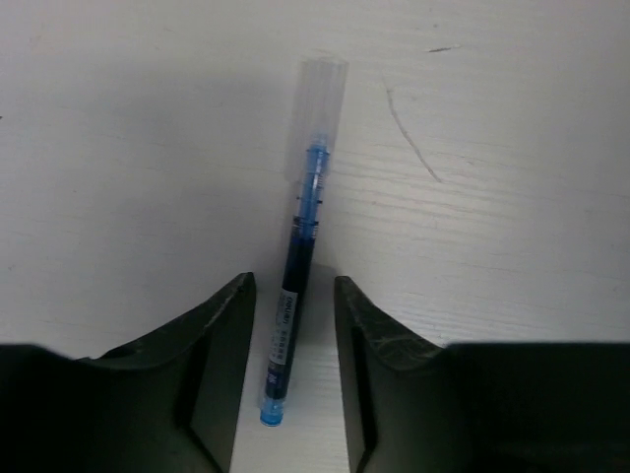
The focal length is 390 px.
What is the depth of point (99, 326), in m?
0.153
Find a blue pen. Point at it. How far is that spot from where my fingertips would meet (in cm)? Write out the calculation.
Where the fingertips would meet: pixel (293, 284), depth ~ 14.9 cm
Blue pen: pixel (322, 74), depth ~ 13.9 cm
Ahead = object depth - fingertip depth = 13.9 - 14.9 = -1.0 cm
Right of the fingertips ~ 1.1 cm
Down from the fingertips ~ -7.7 cm
Straight-line distance = sqrt(ahead**2 + right**2 + down**2) = sqrt((-1.0)**2 + 1.1**2 + (-7.7)**2) = 7.8 cm
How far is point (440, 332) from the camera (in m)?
0.156
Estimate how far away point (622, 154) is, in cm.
14.6
